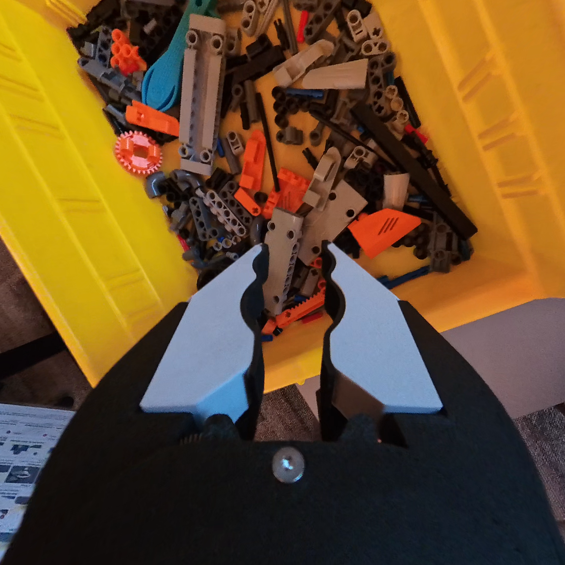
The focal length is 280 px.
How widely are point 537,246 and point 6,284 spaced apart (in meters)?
1.699

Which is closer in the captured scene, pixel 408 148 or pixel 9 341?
pixel 408 148

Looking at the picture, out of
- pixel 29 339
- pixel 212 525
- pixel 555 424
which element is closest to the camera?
pixel 212 525

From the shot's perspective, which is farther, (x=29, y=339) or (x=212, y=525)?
(x=29, y=339)

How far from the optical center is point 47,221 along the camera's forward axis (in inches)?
5.60

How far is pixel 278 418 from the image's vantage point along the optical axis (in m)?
1.122

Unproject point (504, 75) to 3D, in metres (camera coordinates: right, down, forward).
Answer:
(0.079, -0.074, 0.091)

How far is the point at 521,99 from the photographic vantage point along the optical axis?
0.090m

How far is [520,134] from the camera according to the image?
0.316 ft

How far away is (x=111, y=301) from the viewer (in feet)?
0.509

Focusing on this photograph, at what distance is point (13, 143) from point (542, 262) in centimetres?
25.7

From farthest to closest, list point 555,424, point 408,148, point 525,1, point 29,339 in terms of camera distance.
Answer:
point 29,339 > point 555,424 > point 408,148 > point 525,1

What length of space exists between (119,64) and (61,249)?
14.1 centimetres

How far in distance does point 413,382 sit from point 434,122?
0.147 meters

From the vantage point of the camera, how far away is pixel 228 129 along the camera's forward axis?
0.190 m

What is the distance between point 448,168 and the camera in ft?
0.502

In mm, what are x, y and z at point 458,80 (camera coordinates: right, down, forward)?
(77, -88, 113)

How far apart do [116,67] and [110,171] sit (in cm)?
7.4

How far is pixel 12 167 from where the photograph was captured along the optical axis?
0.452ft

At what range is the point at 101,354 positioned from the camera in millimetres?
142

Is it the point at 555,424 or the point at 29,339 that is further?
the point at 29,339

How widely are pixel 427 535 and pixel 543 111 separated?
122 millimetres

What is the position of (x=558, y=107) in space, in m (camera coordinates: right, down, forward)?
(0.086, -0.055, 0.079)
